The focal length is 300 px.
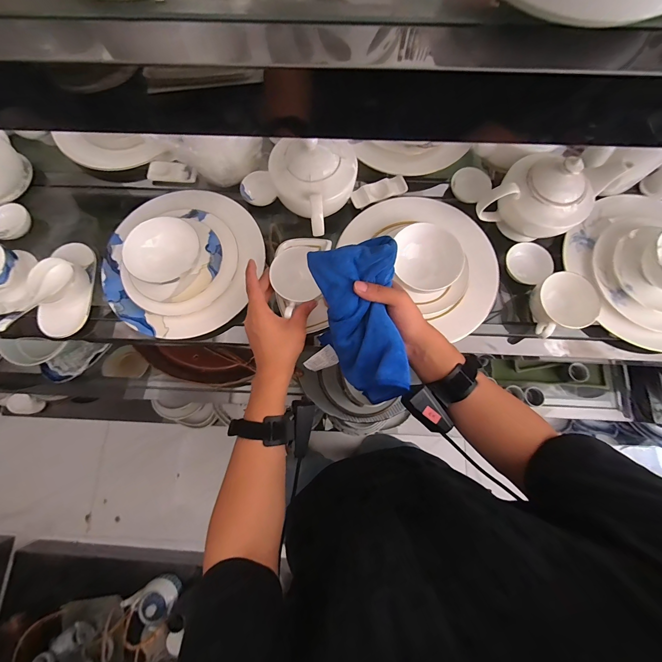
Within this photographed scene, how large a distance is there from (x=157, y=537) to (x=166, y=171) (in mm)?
1564

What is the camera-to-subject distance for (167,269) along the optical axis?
481 mm

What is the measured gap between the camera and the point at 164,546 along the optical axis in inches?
54.86

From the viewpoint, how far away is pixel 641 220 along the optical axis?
52.5 centimetres

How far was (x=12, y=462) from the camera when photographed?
1405 mm

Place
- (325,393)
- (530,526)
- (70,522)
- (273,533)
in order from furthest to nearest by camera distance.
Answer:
(70,522), (325,393), (273,533), (530,526)

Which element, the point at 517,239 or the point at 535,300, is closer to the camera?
the point at 535,300

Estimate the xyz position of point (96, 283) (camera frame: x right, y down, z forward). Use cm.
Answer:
(-40.2, -8.1, 52.2)

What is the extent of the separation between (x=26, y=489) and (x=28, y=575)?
15.15 inches

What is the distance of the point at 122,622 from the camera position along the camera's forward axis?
1.104 meters

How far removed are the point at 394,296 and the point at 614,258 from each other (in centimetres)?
41.7

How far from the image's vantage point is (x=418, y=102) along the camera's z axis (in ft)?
1.356

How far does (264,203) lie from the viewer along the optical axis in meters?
0.545

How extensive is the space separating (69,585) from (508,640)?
5.745 feet

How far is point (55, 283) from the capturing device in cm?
48.5

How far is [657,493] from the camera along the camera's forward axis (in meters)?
0.255

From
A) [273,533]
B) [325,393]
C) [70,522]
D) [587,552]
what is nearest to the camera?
[587,552]

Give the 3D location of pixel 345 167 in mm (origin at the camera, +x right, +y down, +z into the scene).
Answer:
(23, -259, 482)

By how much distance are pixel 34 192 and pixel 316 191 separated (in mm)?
561

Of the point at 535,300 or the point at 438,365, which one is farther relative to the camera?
the point at 535,300

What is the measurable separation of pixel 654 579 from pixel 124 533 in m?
1.758

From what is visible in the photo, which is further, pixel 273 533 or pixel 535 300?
pixel 535 300

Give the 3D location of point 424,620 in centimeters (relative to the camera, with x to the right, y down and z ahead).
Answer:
(6.6, 20.3, 21.4)
